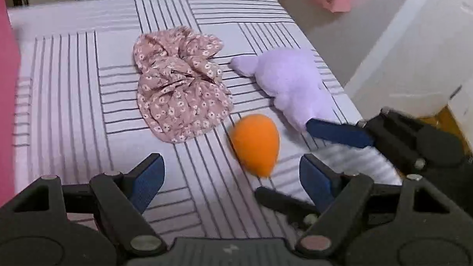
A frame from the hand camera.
Edge to edge, how wide is the pink floral cloth seen at <183, 99> in cm? Roughly is fine. 8
I'd like to know the distance between the pink floral cloth seen at <183, 99> and the plush toy seen at <287, 74>. In cm, please. Roughly is fine. 11
What's the depth of the plush toy seen at <287, 74> in this frame in cm? Roughly is fine. 28
